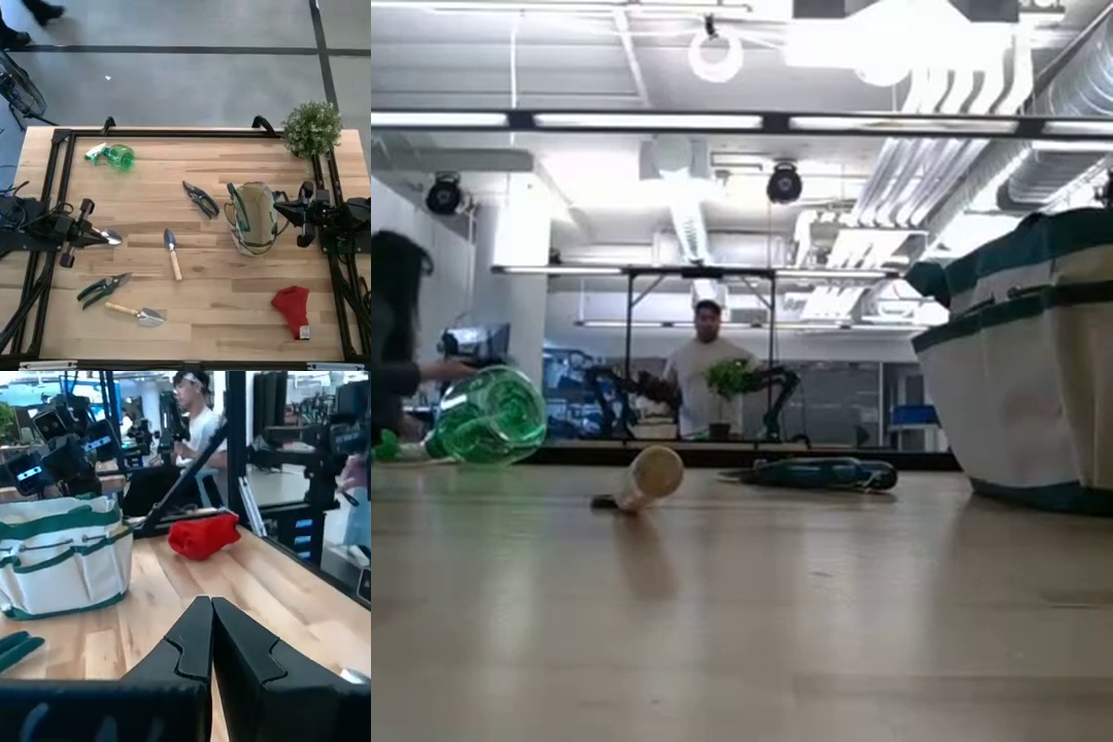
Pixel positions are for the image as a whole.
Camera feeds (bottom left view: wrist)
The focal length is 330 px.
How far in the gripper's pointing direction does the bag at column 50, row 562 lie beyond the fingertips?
12 inches

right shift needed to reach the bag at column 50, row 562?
no

